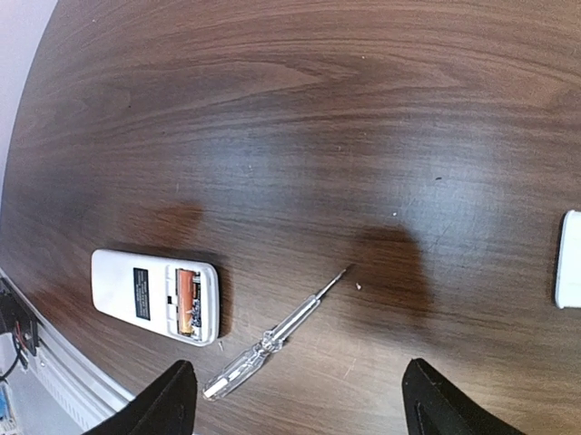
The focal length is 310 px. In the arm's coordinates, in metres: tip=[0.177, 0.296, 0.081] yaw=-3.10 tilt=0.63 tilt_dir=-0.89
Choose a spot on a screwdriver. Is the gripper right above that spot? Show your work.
Screwdriver: at (251, 360)
Spot straight below the gripper: (353, 324)
Gap right in the picture ≈ -0.063 m
Gap up in the picture ≈ -0.027 m
Picture right, in the arm's axes = (cos(yaw), sin(yaw)) = (cos(-3.10), sin(-3.10)) = (-0.999, -0.042)
Picture up, in the arm's axes = (-sin(yaw), cos(yaw)) = (0.042, -0.999)
Move = gap right × picture right + gap up × picture up = -0.063 × (-0.999, -0.042) + (-0.027) × (0.042, -0.999) = (0.062, 0.030) m
Goal = tip + move = (0.177, 0.296) + (0.062, 0.030) = (0.239, 0.326) m
Distance to move = √(0.062² + 0.030²) = 0.069 m
Lined up (within 0.02 m)? 0.069 ≥ 0.02, so no
